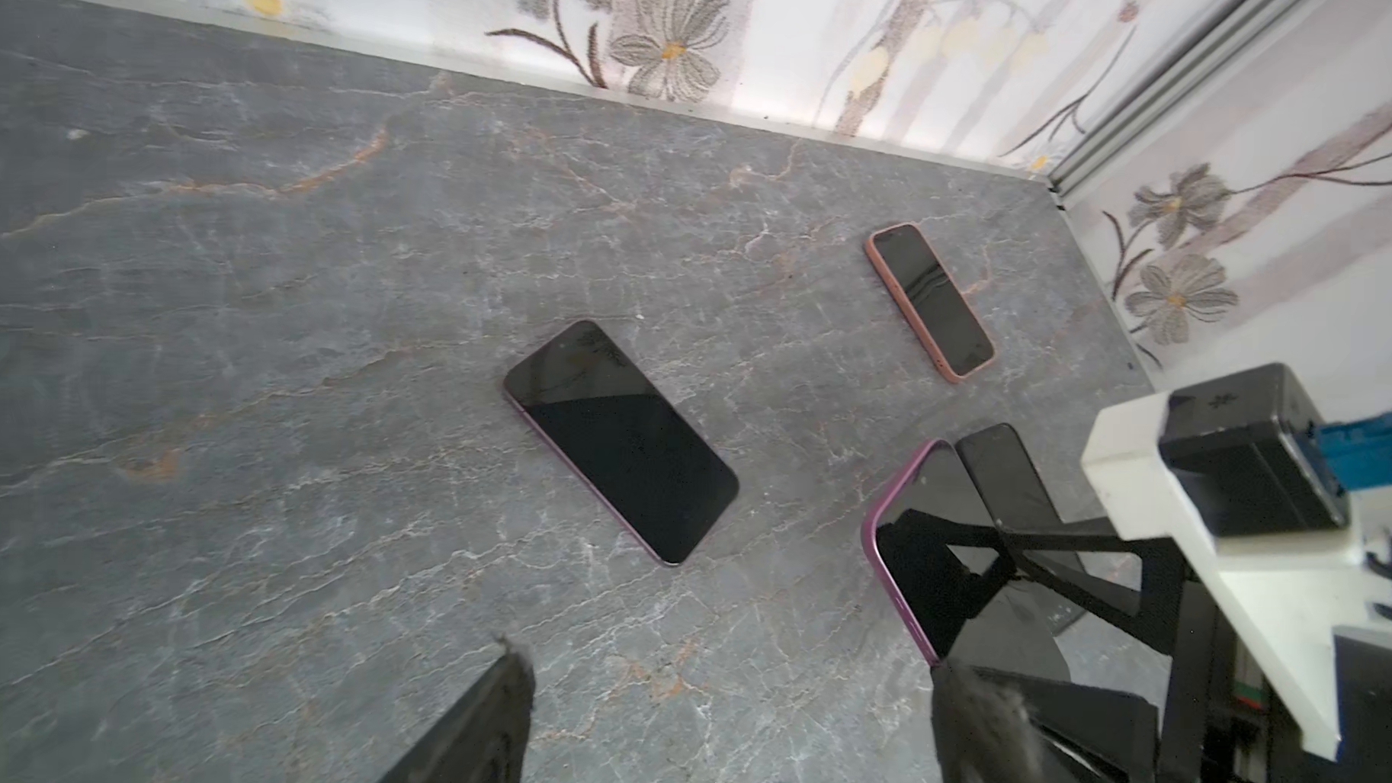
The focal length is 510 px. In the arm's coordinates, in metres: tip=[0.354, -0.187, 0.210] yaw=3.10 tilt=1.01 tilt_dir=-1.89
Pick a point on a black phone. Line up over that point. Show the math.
Black phone: at (582, 391)
Spot straight below the gripper: (571, 680)
Error right in the image ≈ -0.015 m, ignoring height (the point only appears right of the landing spot because of the viewpoint)
Error up in the image ≈ 0.144 m
Image right, in the arm's axes = (cos(yaw), sin(yaw)) = (cos(3.10), sin(3.10)) = (-0.999, 0.042)
Image up, in the arm's axes = (-sin(yaw), cos(yaw)) = (-0.042, -0.999)
Move = error right * image right + error up * image up = -0.015 * (-0.999, 0.042) + 0.144 * (-0.042, -0.999) = (0.009, -0.144) m
Target = tip + move = (0.354, -0.187) + (0.009, -0.144) = (0.363, -0.331) m
Distance to move = sqrt(0.009^2 + (-0.144)^2) = 0.144 m
Lined up before moving (within 0.02 m)? 0.144 >= 0.02, so no
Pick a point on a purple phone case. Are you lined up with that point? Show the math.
Purple phone case: at (912, 464)
Spot straight below the gripper: (571, 680)
Error right in the image ≈ 0.129 m
Error up in the image ≈ 0.083 m
Image right, in the arm's axes = (cos(yaw), sin(yaw)) = (cos(3.10), sin(3.10)) = (-0.999, 0.042)
Image up, in the arm's axes = (-sin(yaw), cos(yaw)) = (-0.042, -0.999)
Move = error right * image right + error up * image up = 0.129 * (-0.999, 0.042) + 0.083 * (-0.042, -0.999) = (-0.132, -0.077) m
Target = tip + move = (0.354, -0.187) + (-0.132, -0.077) = (0.222, -0.264) m
Distance to move = sqrt((-0.132)^2 + (-0.077)^2) = 0.153 m
Lined up (within 0.02 m)? 0.153 >= 0.02, so no
